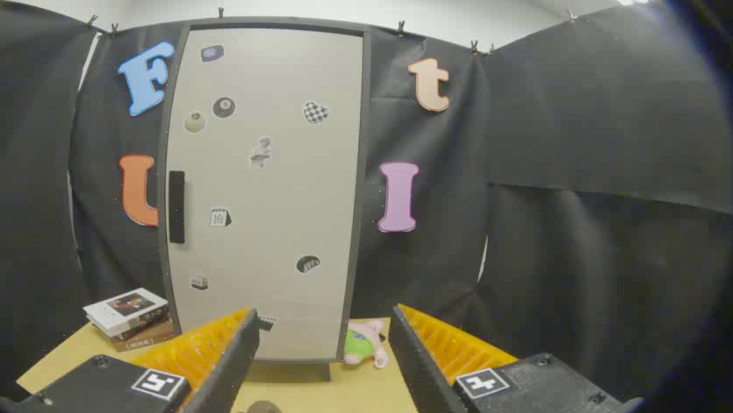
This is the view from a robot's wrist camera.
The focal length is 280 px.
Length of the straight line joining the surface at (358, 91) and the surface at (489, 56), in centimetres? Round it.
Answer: About 112 centimetres.
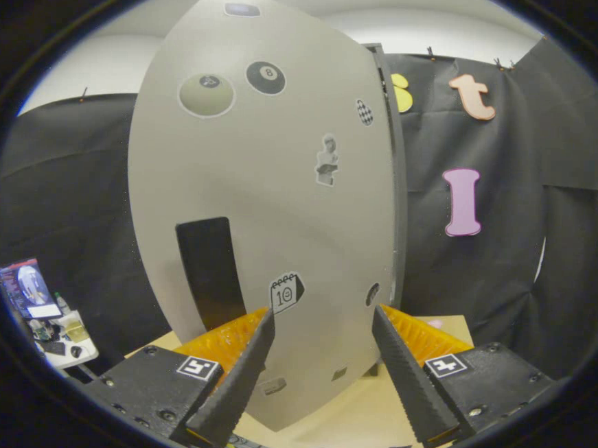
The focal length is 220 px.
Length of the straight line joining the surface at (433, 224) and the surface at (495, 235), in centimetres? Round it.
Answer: About 31 centimetres.
